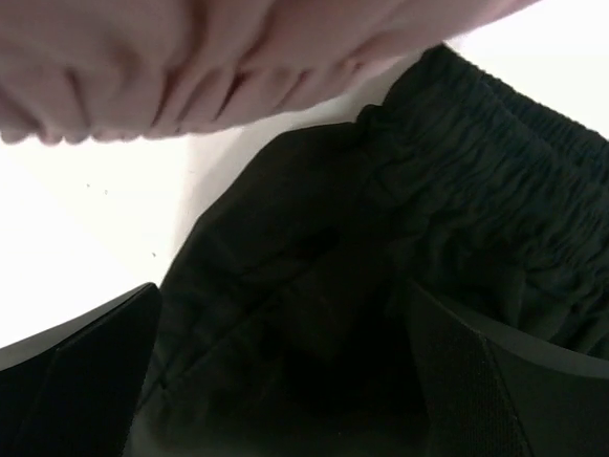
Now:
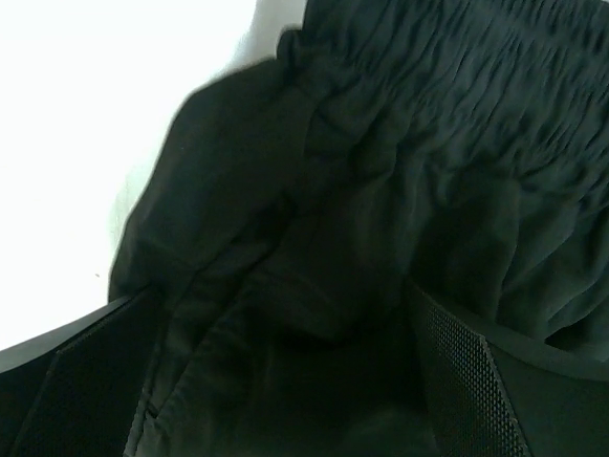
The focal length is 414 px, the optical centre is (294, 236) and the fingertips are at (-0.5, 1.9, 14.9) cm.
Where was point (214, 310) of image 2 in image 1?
[239, 313]
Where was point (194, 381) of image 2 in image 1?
[204, 369]
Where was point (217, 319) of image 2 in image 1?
[241, 321]
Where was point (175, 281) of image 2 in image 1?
[218, 279]
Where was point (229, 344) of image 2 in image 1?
[240, 347]
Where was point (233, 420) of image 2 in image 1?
[222, 414]
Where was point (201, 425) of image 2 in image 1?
[198, 407]
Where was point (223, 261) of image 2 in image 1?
[263, 271]
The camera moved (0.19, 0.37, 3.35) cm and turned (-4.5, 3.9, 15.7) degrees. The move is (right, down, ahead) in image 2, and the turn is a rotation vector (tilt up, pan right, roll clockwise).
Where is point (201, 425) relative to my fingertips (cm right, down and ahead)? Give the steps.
In image 1: (198, 407)
Lens distortion: small
Without the rotation = (198, 407) rotated by (4.5, -3.9, -15.7) degrees = (217, 395)
Parallax in y = 395 - 425 = -30 px
Pixels from centre = 395 - 236 = 159 px
Depth = (focal length * move down - pixels from centre * move ahead) / parallax = (414 * 0.37 - 159 * 3.35) / (-30) = (153.18 - 532.65) / (-30) = -379.47 / (-30) = 12.6 cm
Right of the camera = (x - centre x) * depth / focal length = (201 - 294) * 12.6 / 414 = -2.8 cm
Down from the camera = (y - centre y) * depth / focal length = (425 - 236) * 12.6 / 414 = 5.8 cm
Offset = (right, down, depth) - fingertips = (-2.8, 5.8, 12.6) - (-0.5, 1.9, 14.9) = (-2.3, 3.9, -2.3) cm
Is that point where the fingertips would close? maybe
